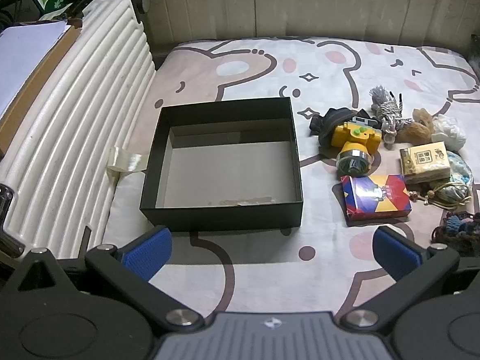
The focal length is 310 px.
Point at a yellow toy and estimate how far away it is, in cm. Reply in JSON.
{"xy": [357, 140], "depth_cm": 42.0}
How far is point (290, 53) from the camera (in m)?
0.62
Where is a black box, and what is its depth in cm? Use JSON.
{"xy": [223, 166], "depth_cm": 43.9}
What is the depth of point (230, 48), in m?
0.63
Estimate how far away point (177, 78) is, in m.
0.58
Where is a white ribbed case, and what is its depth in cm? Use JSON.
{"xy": [53, 166], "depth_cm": 29.2}
